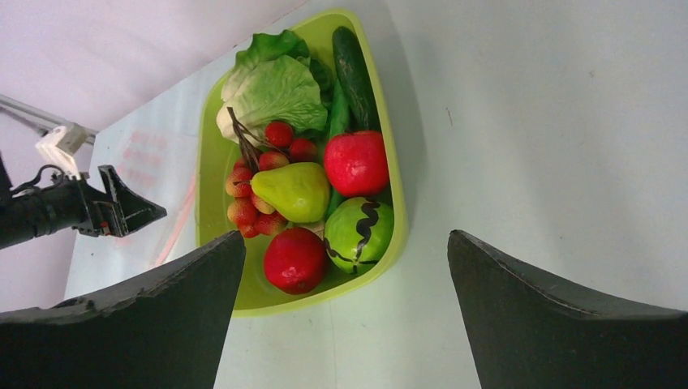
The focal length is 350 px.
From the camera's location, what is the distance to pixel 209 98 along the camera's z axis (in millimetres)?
520

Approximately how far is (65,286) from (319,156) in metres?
0.721

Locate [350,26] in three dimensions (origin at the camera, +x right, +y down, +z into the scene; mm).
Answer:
(4, -208, 425)

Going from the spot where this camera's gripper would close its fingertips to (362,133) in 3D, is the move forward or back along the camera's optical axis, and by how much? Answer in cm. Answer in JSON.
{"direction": "forward", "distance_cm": 21.6}

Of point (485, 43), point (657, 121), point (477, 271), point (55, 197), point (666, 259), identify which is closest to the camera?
point (477, 271)

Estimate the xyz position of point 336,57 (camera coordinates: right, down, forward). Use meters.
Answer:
(-0.013, -0.176, 0.442)

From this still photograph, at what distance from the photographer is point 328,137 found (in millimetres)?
467

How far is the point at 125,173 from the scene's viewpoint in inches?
29.72

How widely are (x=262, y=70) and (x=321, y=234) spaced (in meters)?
0.225

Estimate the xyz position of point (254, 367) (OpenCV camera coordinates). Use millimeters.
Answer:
(-118, 218, 442)

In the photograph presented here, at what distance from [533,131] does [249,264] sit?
1.248ft

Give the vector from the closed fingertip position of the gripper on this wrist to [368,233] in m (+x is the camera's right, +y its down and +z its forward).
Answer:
(0.021, 0.018, 0.172)

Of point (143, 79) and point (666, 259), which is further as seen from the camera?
point (143, 79)

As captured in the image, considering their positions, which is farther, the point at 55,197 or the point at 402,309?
the point at 55,197

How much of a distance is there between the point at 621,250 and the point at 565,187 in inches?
2.67

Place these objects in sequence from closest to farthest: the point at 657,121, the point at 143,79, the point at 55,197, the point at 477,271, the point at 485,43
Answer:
the point at 477,271
the point at 657,121
the point at 485,43
the point at 55,197
the point at 143,79

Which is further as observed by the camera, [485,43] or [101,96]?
[101,96]

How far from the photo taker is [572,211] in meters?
0.311

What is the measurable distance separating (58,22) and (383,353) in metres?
0.765

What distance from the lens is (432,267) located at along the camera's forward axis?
0.362 m

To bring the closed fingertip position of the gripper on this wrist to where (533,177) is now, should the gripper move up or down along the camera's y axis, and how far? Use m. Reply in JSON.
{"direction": "up", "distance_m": 0.035}

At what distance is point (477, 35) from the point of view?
409 millimetres

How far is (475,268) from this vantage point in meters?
0.118

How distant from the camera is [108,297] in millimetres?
77

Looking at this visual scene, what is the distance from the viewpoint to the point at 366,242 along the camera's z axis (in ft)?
1.051

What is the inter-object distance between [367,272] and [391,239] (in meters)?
0.039

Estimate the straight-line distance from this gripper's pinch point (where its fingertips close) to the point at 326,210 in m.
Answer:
0.252
